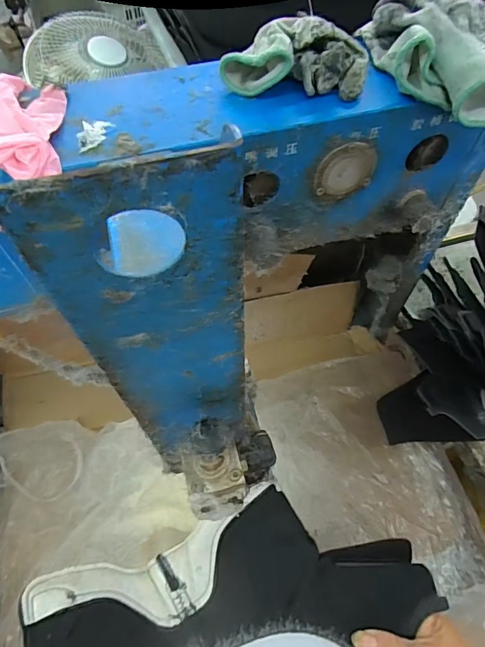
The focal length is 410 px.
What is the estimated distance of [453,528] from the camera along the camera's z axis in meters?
0.57

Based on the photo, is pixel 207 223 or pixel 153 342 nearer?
pixel 207 223

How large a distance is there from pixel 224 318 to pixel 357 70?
0.941ft

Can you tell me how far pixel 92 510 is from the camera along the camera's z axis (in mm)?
577

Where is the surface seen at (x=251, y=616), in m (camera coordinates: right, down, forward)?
(0.008, 0.258, 0.363)

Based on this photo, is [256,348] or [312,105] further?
[256,348]

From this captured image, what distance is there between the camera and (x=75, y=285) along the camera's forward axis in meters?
0.12

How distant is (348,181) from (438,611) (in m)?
0.38

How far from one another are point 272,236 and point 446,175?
193 mm

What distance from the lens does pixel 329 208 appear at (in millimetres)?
402

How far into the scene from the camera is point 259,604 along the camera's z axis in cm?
36.6

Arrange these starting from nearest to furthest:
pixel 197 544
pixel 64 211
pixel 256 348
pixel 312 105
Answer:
pixel 64 211 < pixel 312 105 < pixel 197 544 < pixel 256 348

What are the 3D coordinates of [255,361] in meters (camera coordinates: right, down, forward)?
(0.022, 0.064, 0.690)

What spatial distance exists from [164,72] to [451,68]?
232 mm

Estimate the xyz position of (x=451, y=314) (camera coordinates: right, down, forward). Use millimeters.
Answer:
(236, -10, 466)

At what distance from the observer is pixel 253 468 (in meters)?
0.28

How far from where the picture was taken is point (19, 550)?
1.847 ft

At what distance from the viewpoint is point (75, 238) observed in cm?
10.4

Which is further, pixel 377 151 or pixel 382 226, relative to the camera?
pixel 382 226

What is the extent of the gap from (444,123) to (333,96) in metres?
0.10

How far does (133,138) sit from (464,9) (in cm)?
28.4

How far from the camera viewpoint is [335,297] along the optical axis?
0.66m

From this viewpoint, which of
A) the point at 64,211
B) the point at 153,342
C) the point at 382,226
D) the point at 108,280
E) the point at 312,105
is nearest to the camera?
the point at 64,211
